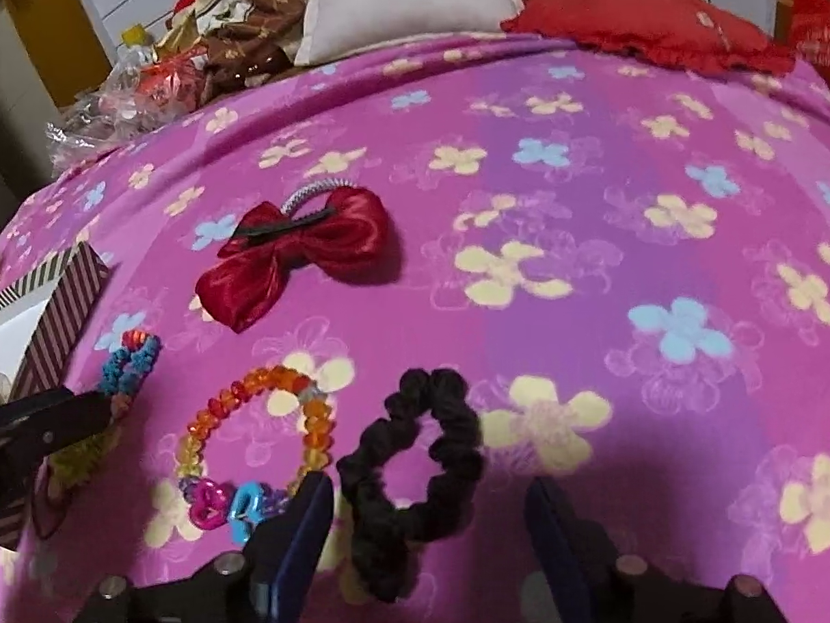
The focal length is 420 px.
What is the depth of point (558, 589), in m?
0.084
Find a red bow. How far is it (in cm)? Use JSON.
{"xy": [346, 241], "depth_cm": 17.5}
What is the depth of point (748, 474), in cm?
10.9
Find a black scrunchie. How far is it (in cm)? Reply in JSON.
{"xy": [381, 528], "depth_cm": 11.5}
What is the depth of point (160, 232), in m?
0.271
